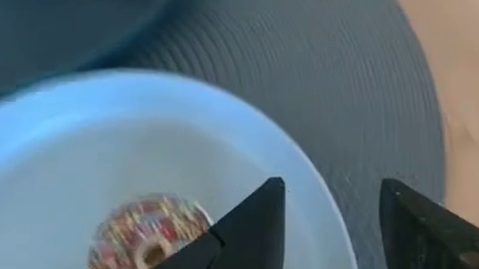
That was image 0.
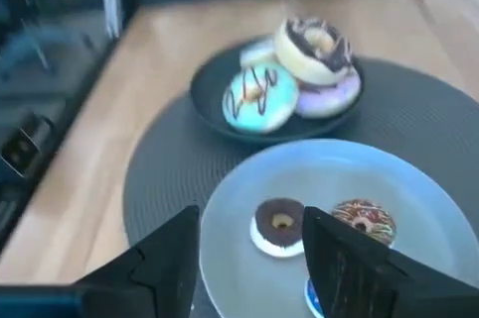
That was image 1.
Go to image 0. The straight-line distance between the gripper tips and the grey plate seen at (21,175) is 15 cm.
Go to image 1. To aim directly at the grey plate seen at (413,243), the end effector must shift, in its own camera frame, down.
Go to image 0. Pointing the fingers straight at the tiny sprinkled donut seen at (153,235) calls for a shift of 6 cm to the left and 3 cm down.
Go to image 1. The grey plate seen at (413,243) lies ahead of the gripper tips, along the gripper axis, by 11 cm.
